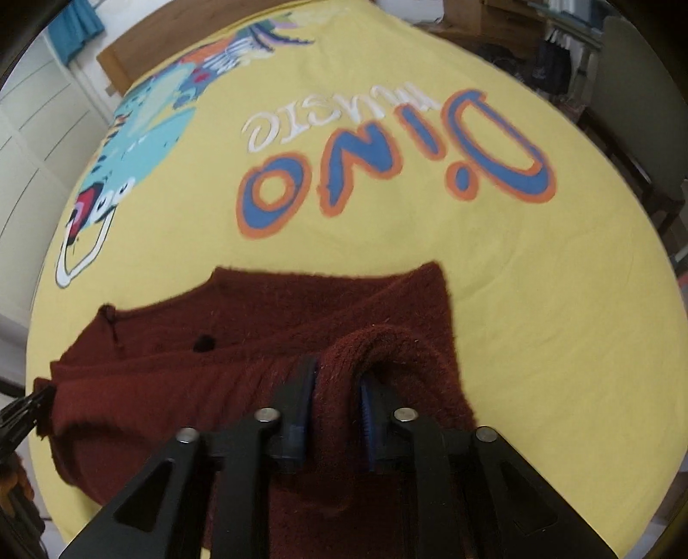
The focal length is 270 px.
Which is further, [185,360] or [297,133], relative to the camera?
[297,133]

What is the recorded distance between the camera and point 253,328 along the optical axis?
0.180 meters

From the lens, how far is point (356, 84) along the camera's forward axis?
0.328 m

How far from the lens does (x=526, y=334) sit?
0.508 ft

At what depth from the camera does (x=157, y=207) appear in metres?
0.289

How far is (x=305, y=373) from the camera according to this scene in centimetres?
9.7

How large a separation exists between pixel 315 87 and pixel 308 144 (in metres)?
0.185

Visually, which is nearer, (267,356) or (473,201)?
(267,356)

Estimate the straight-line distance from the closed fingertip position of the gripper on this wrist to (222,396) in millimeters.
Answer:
89

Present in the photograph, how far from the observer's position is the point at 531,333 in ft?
0.507

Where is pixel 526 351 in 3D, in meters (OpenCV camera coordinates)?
(0.132, 0.040, 0.151)

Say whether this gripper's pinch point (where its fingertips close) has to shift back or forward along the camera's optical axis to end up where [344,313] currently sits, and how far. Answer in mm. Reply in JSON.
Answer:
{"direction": "forward", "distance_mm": 28}

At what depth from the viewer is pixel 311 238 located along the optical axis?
0.213 metres

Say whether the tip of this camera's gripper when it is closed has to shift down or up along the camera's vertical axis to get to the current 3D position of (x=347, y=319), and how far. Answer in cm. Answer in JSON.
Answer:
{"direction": "up", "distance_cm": 2.2}

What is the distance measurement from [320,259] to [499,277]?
13.8 centimetres

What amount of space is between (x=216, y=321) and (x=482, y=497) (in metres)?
0.197

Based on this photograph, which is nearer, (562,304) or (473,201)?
(562,304)

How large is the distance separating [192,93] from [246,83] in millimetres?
260

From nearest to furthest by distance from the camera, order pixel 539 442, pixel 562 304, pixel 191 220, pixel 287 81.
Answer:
pixel 539 442 < pixel 562 304 < pixel 191 220 < pixel 287 81

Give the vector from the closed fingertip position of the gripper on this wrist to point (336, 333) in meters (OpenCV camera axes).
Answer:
(-0.003, -0.014, 0.024)

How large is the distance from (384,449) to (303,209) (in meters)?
0.206

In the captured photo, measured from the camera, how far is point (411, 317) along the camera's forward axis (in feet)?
0.458

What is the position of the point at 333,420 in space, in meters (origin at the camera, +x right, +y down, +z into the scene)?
(-0.002, 0.042, 0.082)

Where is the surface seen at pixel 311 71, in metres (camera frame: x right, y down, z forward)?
(-0.056, -0.440, 0.386)

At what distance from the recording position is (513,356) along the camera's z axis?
0.500 ft

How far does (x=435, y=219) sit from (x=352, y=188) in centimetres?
7.8

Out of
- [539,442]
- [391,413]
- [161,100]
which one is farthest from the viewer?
[161,100]
